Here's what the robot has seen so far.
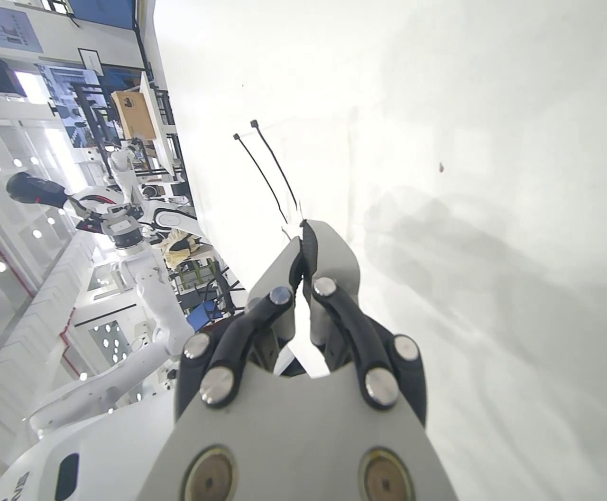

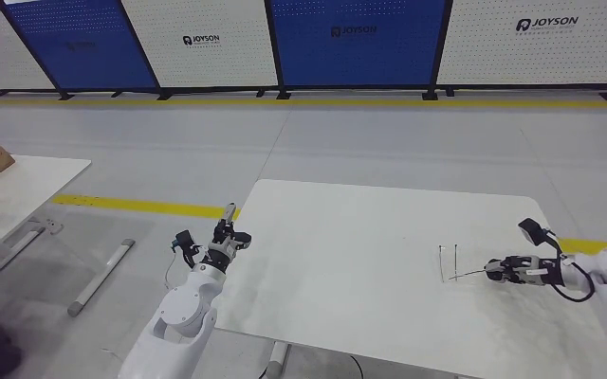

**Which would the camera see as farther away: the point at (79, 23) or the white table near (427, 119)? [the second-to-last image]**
Out of the point at (79, 23) and the white table near (427, 119), the one further from the camera is the point at (79, 23).

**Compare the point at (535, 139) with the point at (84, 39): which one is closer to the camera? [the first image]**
Between the point at (535, 139) and the point at (84, 39), the one that comes first in depth is the point at (535, 139).

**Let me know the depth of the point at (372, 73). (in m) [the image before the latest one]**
The depth of the point at (372, 73) is 0.120 m.

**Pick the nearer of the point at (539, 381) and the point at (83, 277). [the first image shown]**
Looking at the point at (539, 381) and the point at (83, 277), the camera sits closer to the point at (539, 381).

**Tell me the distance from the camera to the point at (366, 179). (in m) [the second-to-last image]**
The point at (366, 179) sits 0.143 m from the camera.

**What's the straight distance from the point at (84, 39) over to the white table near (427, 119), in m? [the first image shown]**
A string stretched from the point at (84, 39) to the white table near (427, 119) would measure 5.528 m.

